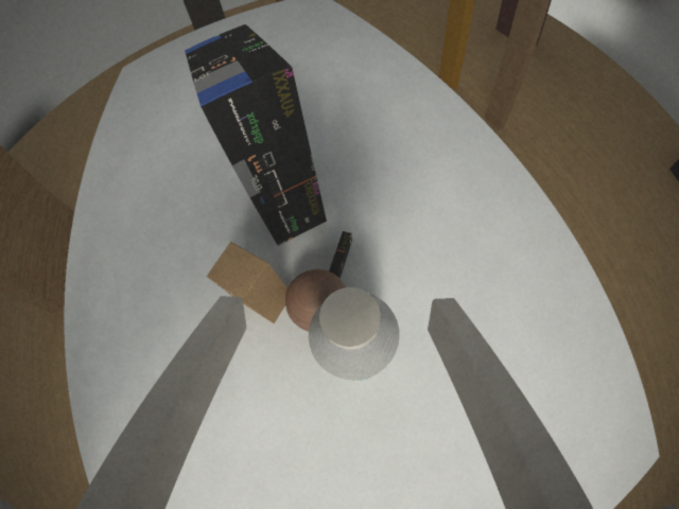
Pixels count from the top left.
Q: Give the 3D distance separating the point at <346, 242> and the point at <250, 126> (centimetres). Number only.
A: 18
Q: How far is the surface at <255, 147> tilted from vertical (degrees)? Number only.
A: 0
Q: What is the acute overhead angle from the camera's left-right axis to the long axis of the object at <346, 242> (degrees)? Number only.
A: 73
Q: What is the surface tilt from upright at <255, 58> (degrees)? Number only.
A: 90
